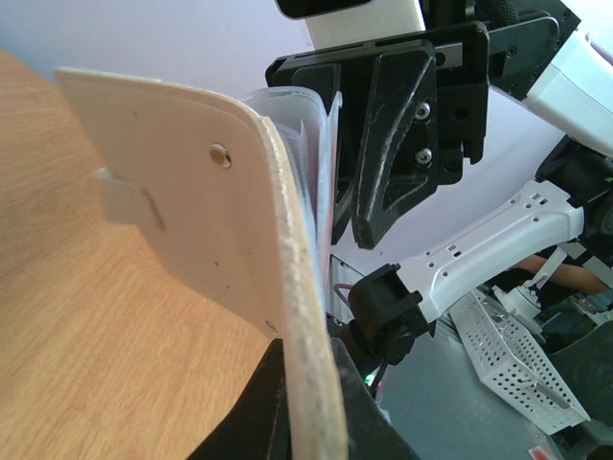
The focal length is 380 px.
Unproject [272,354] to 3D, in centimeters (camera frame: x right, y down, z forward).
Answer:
(-0.7, 2.8, 8.3)

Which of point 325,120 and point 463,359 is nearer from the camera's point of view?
point 325,120

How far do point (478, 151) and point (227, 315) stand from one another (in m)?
0.34

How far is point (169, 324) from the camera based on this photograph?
37.8cm

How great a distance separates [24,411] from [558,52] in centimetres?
42.9

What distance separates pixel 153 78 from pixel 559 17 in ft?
1.89

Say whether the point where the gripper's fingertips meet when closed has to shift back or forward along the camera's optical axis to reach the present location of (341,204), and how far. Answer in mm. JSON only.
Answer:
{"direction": "forward", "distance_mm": 61}

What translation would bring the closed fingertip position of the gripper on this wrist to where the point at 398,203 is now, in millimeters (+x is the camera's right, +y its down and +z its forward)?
(37, -43, 52)

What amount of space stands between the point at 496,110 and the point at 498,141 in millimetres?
54

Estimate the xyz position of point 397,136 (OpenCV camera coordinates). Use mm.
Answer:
(33, -32, 132)

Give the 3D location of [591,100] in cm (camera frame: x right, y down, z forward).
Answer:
(22.3, -9.9, 28.8)

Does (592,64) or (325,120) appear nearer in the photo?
(325,120)

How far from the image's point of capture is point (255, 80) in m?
0.62

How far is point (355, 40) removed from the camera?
17.3cm

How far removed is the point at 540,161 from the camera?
2.191 ft

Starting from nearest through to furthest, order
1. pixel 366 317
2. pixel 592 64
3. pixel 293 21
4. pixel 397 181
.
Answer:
pixel 397 181 < pixel 592 64 < pixel 366 317 < pixel 293 21

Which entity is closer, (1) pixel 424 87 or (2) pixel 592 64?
(1) pixel 424 87

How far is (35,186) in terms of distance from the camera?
0.41m

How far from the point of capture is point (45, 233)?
0.37 metres

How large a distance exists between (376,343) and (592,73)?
1.005ft

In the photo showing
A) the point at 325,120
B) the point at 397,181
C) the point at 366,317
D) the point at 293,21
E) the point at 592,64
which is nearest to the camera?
the point at 325,120

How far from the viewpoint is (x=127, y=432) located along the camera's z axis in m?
0.28

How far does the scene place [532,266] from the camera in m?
1.26

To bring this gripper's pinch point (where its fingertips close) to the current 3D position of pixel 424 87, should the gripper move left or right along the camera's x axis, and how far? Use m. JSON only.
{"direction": "right", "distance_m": 0.045}

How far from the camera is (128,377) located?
0.31 metres

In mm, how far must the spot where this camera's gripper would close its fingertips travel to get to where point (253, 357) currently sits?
342

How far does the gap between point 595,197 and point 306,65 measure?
1.177 ft
